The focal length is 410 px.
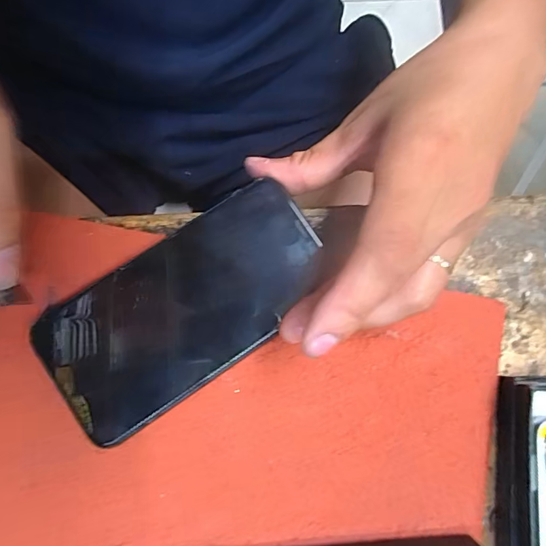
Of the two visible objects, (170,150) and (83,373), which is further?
(170,150)

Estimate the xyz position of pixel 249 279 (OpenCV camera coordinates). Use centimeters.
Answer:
(-1.1, 0.3, 20.1)

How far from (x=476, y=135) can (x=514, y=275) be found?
0.092m

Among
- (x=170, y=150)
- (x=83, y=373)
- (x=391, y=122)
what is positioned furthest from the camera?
(x=170, y=150)

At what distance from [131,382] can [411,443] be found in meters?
0.138

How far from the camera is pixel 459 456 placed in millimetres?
201

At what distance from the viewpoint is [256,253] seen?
20.3 cm

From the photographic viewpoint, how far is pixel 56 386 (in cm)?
19.2

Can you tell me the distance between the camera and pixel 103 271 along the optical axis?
0.668 feet

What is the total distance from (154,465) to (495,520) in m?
0.167

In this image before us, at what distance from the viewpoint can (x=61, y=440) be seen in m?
0.192

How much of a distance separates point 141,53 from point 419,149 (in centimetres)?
23.3

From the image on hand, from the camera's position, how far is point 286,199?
0.678 feet

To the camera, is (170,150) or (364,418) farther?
(170,150)

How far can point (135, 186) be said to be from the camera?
0.416 meters

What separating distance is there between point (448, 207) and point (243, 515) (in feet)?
0.540

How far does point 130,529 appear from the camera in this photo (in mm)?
189

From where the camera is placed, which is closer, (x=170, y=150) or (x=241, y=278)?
(x=241, y=278)

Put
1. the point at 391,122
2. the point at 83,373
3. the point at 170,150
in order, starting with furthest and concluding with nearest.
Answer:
the point at 170,150, the point at 83,373, the point at 391,122

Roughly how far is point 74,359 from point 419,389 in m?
0.169

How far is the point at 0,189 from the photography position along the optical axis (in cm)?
16.5

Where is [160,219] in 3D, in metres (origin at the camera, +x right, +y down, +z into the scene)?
(-0.059, -0.028, 0.217)

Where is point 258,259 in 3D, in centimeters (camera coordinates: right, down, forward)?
(-0.7, -0.7, 20.2)
